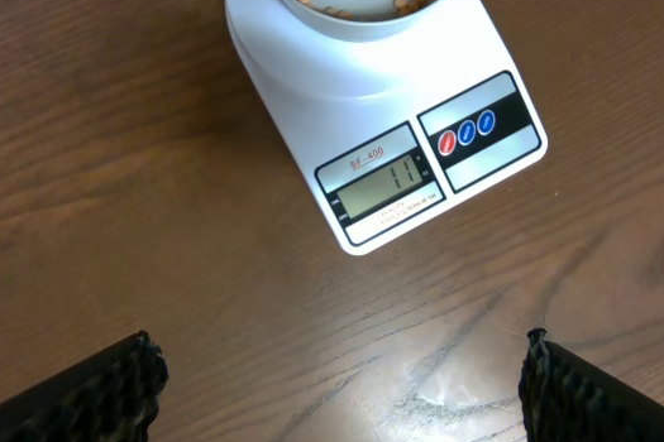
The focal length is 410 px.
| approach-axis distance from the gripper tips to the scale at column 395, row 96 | 7.5 inches |
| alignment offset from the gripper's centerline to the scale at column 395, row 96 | Right by 1.2 inches, up by 1.1 inches |
